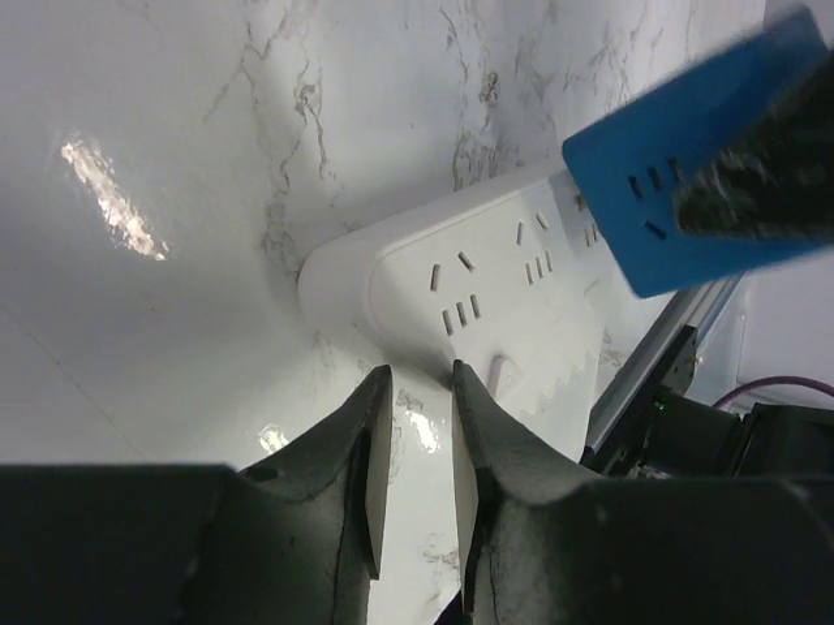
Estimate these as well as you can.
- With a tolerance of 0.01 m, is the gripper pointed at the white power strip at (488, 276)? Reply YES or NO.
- NO.
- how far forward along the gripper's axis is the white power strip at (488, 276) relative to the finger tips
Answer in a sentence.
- The gripper's remaining advance to be level with the white power strip at (488, 276) is 0.029 m.
